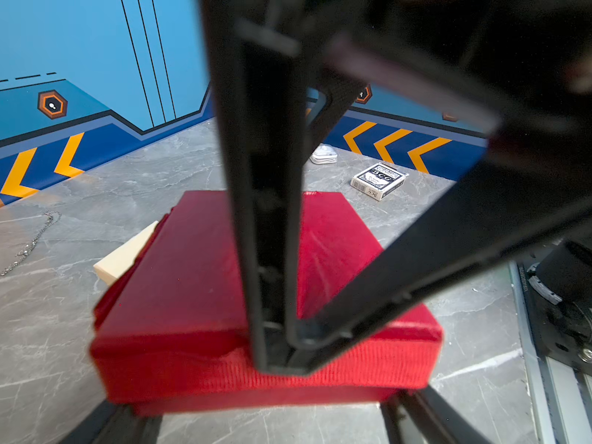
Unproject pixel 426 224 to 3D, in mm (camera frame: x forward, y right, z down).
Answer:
(48, 24, 0)

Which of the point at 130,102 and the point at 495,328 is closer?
the point at 495,328

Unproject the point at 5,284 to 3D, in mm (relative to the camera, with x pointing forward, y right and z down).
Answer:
(268, -348, 70)

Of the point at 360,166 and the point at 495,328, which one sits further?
the point at 360,166

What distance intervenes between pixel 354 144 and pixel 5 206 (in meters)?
0.725

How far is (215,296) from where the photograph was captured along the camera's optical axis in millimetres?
64

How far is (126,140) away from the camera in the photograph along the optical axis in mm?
545

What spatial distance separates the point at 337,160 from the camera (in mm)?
579

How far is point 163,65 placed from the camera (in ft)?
1.866

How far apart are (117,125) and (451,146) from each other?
750 mm

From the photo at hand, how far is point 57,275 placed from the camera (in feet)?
0.935

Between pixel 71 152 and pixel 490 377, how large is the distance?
720 mm

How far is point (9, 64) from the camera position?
344 millimetres

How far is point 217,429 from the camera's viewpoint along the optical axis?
0.203m

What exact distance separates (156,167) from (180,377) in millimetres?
525

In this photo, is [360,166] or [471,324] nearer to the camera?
[471,324]

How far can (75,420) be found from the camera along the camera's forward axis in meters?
0.193

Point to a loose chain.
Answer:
[24, 252]
